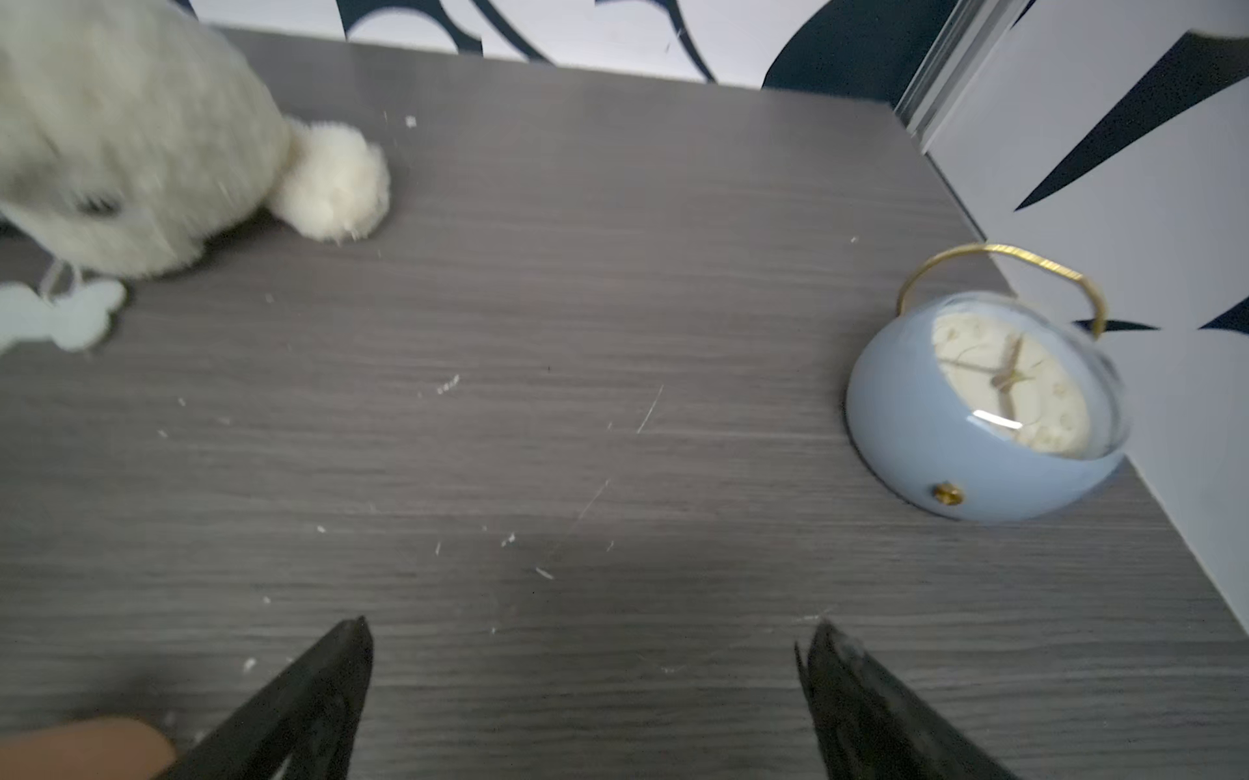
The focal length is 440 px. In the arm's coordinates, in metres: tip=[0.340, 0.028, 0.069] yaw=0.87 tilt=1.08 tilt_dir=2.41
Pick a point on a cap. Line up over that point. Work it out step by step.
Cap: pixel (88, 747)
Where the gripper would land: (591, 670)
Gap right in the image ≈ -0.127 m
Gap up in the image ≈ -0.020 m
Image right, in the arm's axes = (cos(yaw), sin(yaw)) = (cos(0.87), sin(0.87)) = (0.645, 0.764)
Image up, in the arm's axes = (-sin(yaw), cos(yaw)) = (-0.764, 0.645)
Move = gap right * image right + gap up * image up = -0.127 * (0.645, 0.764) + (-0.020) * (-0.764, 0.645) = (-0.067, -0.110) m
New position = tip + move = (0.340, 0.028) + (-0.067, -0.110) = (0.273, -0.082) m
Distance to move = sqrt((-0.067)^2 + (-0.110)^2) = 0.129 m
Lined up before moving (within 0.02 m)? 0.129 >= 0.02, so no
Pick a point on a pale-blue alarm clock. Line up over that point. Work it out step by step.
Pale-blue alarm clock: pixel (979, 405)
Where the gripper would land: (591, 670)
Gap right in the image ≈ 0.139 m
Gap up in the image ≈ 0.078 m
Image right, in the arm's axes = (cos(yaw), sin(yaw)) = (cos(0.87), sin(0.87)) = (0.645, 0.764)
Image up, in the arm's axes = (-sin(yaw), cos(yaw)) = (-0.764, 0.645)
Move = gap right * image right + gap up * image up = 0.139 * (0.645, 0.764) + 0.078 * (-0.764, 0.645) = (0.030, 0.157) m
New position = tip + move = (0.340, 0.028) + (0.030, 0.157) = (0.370, 0.185) m
Distance to move = sqrt(0.030^2 + 0.157^2) = 0.160 m
Lined up before moving (within 0.02 m)? 0.160 >= 0.02, so no
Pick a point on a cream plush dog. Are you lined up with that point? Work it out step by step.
Cream plush dog: pixel (123, 135)
Where the gripper would land: (591, 670)
Gap right in the image ≈ -0.167 m
Gap up in the image ≈ 0.138 m
Image right, in the arm's axes = (cos(yaw), sin(yaw)) = (cos(0.87), sin(0.87)) = (0.645, 0.764)
Image up, in the arm's axes = (-sin(yaw), cos(yaw)) = (-0.764, 0.645)
Move = gap right * image right + gap up * image up = -0.167 * (0.645, 0.764) + 0.138 * (-0.764, 0.645) = (-0.213, -0.039) m
New position = tip + move = (0.340, 0.028) + (-0.213, -0.039) = (0.127, -0.011) m
Distance to move = sqrt((-0.213)^2 + (-0.039)^2) = 0.217 m
Lined up (within 0.02 m)? 0.217 >= 0.02, so no
